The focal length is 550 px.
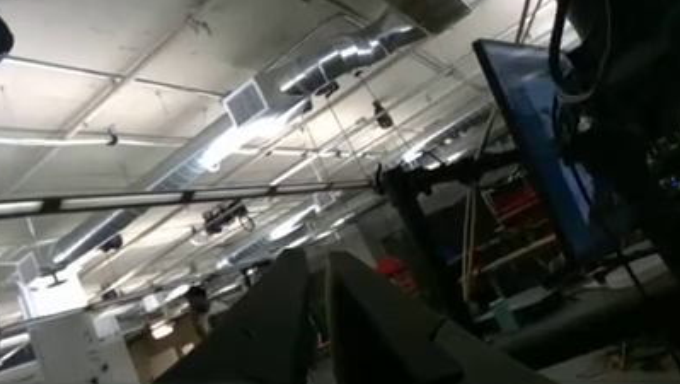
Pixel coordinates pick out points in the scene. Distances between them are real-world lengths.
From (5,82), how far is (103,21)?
587mm

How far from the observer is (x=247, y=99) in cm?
368.2

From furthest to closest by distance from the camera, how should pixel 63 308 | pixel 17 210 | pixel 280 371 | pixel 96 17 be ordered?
pixel 63 308 > pixel 17 210 > pixel 96 17 > pixel 280 371

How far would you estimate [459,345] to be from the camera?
7.0 cm

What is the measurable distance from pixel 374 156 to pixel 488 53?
418.9cm

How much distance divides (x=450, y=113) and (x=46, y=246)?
3715 millimetres

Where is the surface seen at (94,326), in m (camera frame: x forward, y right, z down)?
(4.387, -2.040, 1.123)

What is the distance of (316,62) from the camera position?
358.0 centimetres

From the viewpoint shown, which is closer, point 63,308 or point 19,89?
point 19,89

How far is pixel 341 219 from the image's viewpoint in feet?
16.288

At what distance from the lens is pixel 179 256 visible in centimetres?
483.3

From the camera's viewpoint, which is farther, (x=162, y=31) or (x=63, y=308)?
(x=63, y=308)

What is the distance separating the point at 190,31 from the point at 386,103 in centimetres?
236.0

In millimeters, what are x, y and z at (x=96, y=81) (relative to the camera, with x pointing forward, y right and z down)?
(2918, -1362, -620)

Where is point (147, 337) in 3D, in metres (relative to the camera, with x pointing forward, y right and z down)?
(4.638, -1.671, 1.257)

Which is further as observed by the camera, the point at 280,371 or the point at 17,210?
the point at 17,210

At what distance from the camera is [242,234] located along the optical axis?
195.88 inches

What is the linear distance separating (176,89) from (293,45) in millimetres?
848

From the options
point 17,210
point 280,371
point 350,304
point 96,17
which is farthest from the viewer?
point 17,210

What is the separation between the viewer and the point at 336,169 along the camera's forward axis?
5192 millimetres

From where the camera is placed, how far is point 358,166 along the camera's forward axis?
17.256 feet

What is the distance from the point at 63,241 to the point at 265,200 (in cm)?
174.8

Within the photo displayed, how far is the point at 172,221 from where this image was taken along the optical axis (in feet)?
15.683
